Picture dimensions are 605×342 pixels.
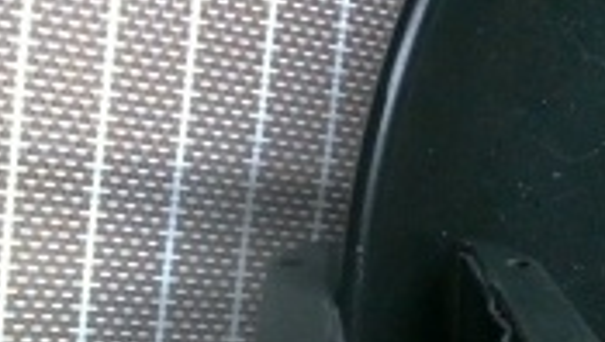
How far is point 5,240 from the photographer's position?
119 millimetres

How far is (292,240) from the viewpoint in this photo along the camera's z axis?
133mm

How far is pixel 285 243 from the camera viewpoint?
0.435 feet

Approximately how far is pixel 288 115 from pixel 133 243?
3.4cm

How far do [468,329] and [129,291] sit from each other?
6.0cm

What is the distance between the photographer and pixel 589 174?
0.389 feet

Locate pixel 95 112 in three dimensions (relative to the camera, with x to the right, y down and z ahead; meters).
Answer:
(-0.033, -0.009, 0.122)

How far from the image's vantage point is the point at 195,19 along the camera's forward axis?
126 millimetres

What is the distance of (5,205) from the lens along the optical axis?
0.119m

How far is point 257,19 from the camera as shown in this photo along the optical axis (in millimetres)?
129

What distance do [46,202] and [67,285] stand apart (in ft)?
0.046

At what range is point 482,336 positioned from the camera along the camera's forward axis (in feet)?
0.280

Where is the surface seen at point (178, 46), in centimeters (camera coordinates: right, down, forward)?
(-2.0, -2.0, 12.5)

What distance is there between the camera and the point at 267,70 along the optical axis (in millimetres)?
130

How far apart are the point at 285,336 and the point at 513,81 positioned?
0.166 ft

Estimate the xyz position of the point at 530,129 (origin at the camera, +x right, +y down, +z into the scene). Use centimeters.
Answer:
(3.3, -0.6, 11.0)

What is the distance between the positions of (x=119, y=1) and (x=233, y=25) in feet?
0.060
